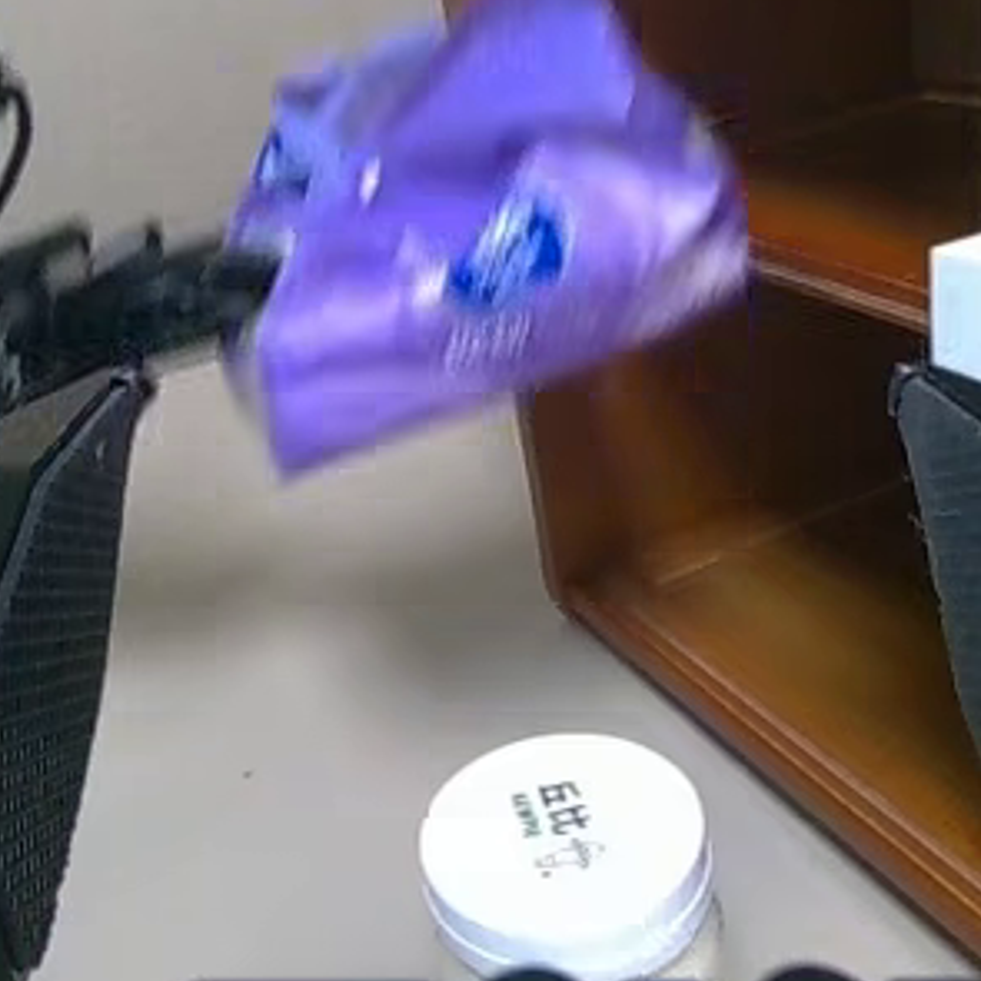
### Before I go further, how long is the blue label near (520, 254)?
2.5 cm.

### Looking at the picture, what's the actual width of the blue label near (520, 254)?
1.7 cm.

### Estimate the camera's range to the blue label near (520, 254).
27.2 cm.

